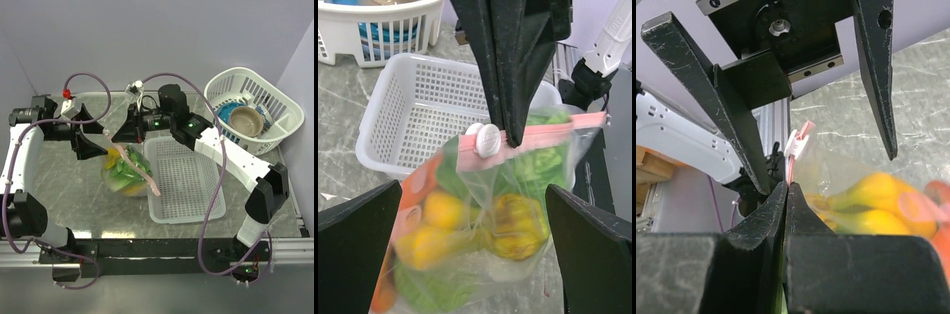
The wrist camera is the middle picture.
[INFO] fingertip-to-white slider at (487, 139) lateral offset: Right by 0.8 centimetres.
